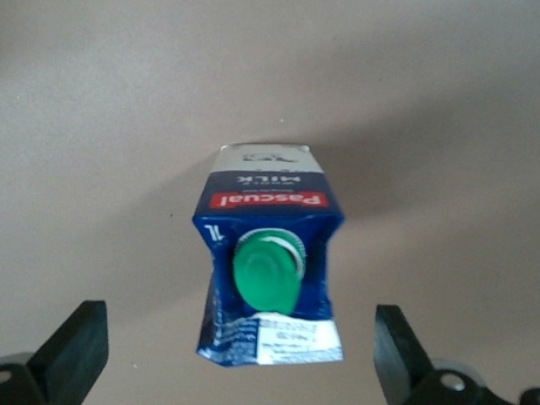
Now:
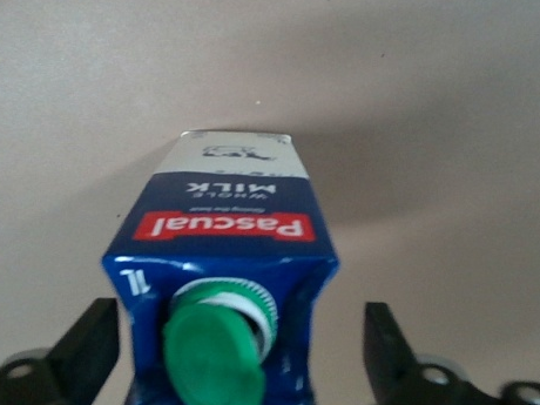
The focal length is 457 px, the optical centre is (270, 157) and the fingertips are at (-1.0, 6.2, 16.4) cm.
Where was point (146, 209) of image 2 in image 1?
[213, 192]
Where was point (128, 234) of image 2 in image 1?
[206, 204]
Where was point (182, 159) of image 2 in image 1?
[228, 163]
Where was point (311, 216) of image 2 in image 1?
[326, 193]
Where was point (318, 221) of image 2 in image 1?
[330, 196]
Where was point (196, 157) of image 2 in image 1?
[239, 161]
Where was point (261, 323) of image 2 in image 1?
[295, 254]
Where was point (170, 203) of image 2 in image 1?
[228, 188]
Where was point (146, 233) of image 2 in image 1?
[217, 204]
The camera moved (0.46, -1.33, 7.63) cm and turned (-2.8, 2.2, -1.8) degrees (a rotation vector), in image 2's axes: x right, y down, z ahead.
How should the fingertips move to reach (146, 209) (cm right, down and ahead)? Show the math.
Match in image 1: (213, 192)
Lens distortion: small
Corrected for the turn = (213, 192) rotated by (2.8, -2.2, 1.8) degrees = (195, 168)
Disparity in x = 195 - 146 = 49 px
Pixels from centre = 195 - 270 = -75 px
Depth = (focal length * move right - pixels from centre * move ahead) / disparity = (457 * 0.46 - (-75) * 7.63) / 49 = (210.22 - (-572.25)) / 49 = 782.47 / 49 = 16.0 cm
Right of the camera = (x - centre x) * depth / focal length = (146 - 270) * 16.0 / 457 = -4.3 cm
Down from the camera = (y - centre y) * depth / focal length = (209 - 157) * 16.0 / 457 = 1.8 cm
Offset = (right, down, depth) - fingertips = (-4.3, 1.8, 16.0) - (-1.0, 6.2, 16.4) = (-3.3, -4.4, -0.4) cm
Is that point where the fingertips would close? no
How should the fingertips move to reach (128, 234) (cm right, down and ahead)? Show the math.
Match in image 1: (206, 204)
Lens distortion: small
Corrected for the turn = (206, 204) rotated by (2.8, -2.2, 1.8) degrees = (187, 179)
Disparity in x = 187 - 128 = 59 px
Pixels from centre = 187 - 270 = -83 px
Depth = (focal length * move right - pixels from centre * move ahead) / disparity = (457 * 0.46 - (-83) * 7.63) / 59 = (210.22 - (-633.29)) / 59 = 843.51 / 59 = 14.3 cm
Right of the camera = (x - centre x) * depth / focal length = (128 - 270) * 14.3 / 457 = -4.4 cm
Down from the camera = (y - centre y) * depth / focal length = (234 - 157) * 14.3 / 457 = 2.4 cm
Offset = (right, down, depth) - fingertips = (-4.4, 2.4, 14.3) - (-1.0, 6.2, 16.4) = (-3.4, -3.8, -2.1) cm
Is that point where the fingertips would close? no
